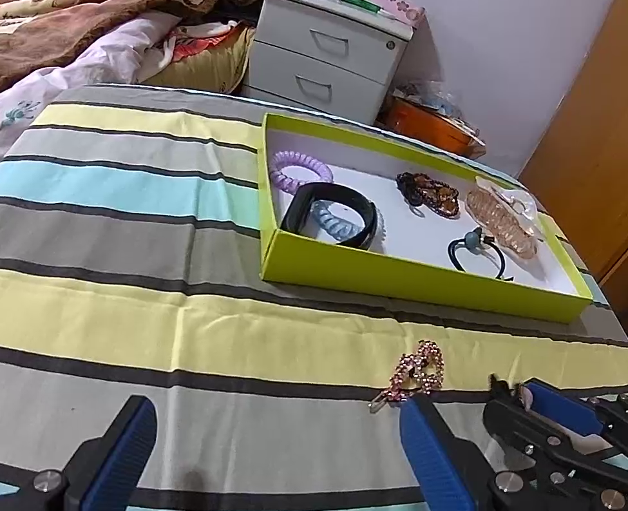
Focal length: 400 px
### checking depth order, the spot at (83, 50) or the spot at (438, 15) nearer the camera?
A: the spot at (438, 15) B: the spot at (83, 50)
B

### checking depth order, the spot at (581, 319) or the spot at (146, 321) nearer the camera?
A: the spot at (146, 321) B: the spot at (581, 319)
A

### checking depth order, the spot at (359, 59) or the spot at (545, 319) nearer the camera?
A: the spot at (545, 319) B: the spot at (359, 59)
A

### Has the spot at (479, 468) got more than 0.05 m of space between it and the camera?
A: Yes B: No
A

### Compute the norm of the vector from the spot at (83, 50) to the spot at (438, 15).
A: 0.31 m B: 1.19 m C: 2.31 m D: 0.61 m
B

